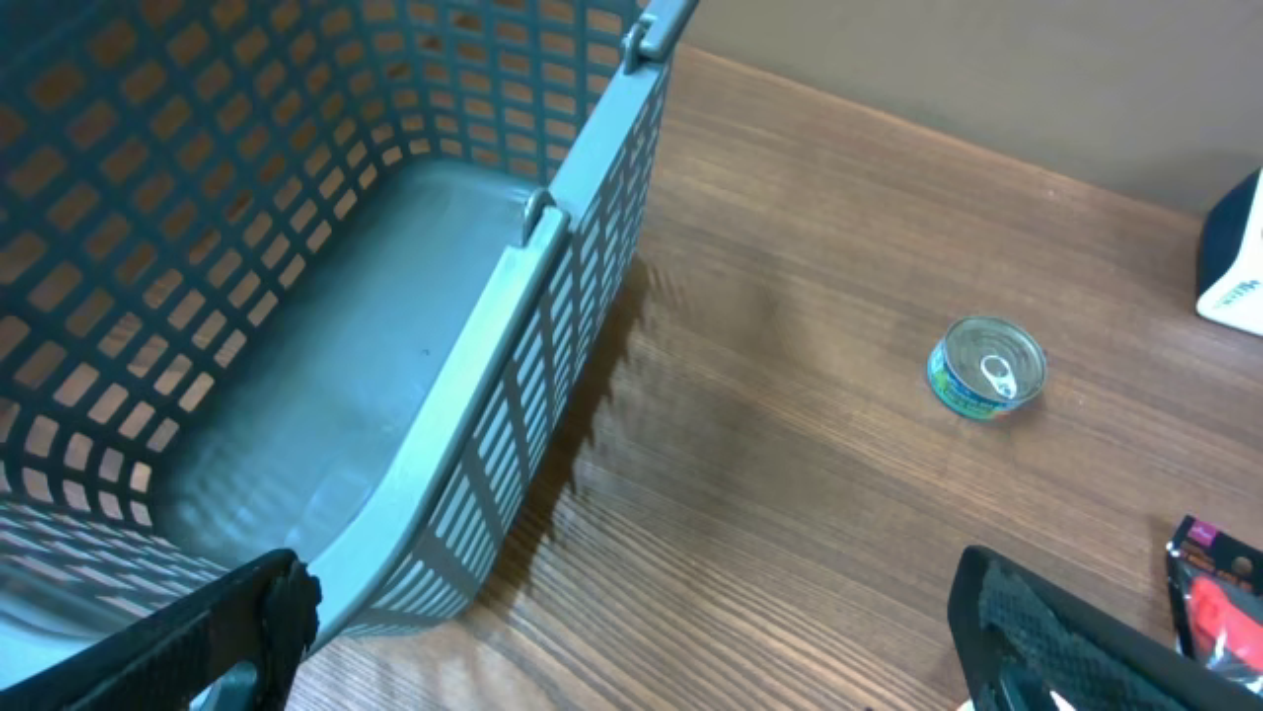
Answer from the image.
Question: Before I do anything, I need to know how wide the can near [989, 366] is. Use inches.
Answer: 3.2

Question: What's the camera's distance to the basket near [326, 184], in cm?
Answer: 49.2

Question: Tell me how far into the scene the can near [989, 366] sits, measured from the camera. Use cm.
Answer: 46.8

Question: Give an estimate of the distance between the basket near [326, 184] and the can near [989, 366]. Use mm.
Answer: 519

